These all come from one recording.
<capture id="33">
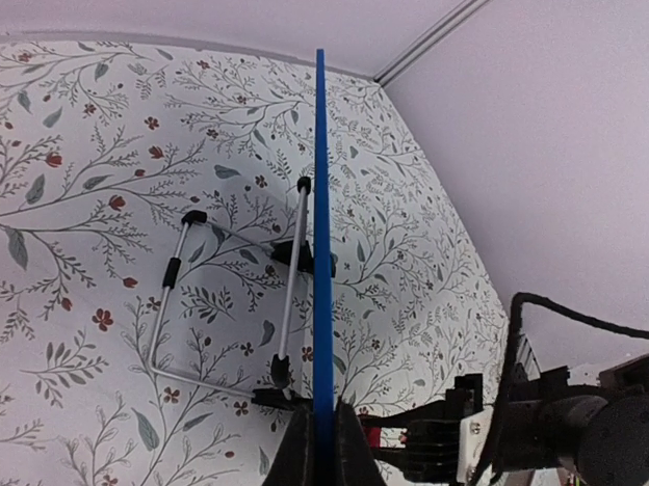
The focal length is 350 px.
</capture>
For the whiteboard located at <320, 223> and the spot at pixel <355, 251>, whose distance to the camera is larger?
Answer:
the spot at pixel <355, 251>
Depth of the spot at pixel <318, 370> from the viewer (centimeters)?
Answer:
10.0 centimetres
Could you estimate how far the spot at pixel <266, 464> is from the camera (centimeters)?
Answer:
26.4 centimetres
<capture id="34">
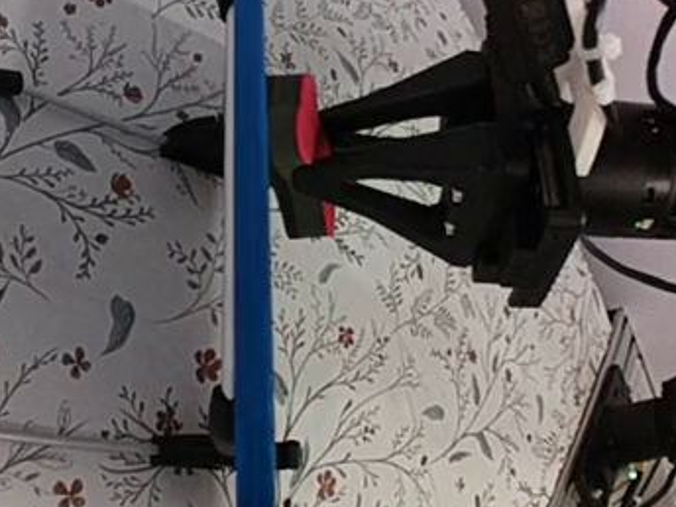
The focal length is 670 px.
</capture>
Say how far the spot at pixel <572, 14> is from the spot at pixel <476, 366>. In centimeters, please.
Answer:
34.8 centimetres
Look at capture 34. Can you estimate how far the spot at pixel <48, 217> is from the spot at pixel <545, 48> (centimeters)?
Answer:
20.5 centimetres
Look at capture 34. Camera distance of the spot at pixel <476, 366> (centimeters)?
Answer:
49.2 centimetres
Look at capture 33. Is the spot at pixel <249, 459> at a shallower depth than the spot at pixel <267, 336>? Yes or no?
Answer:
yes
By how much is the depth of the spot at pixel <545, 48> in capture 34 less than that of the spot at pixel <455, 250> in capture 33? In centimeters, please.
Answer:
47.3 centimetres
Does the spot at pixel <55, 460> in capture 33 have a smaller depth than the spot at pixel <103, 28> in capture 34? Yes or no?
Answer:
yes
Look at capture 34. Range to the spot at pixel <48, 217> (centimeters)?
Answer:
26.4 centimetres
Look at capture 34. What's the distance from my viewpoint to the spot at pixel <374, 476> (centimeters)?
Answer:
37.1 centimetres
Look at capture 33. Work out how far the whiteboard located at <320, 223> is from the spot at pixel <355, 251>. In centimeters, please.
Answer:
32.8 centimetres
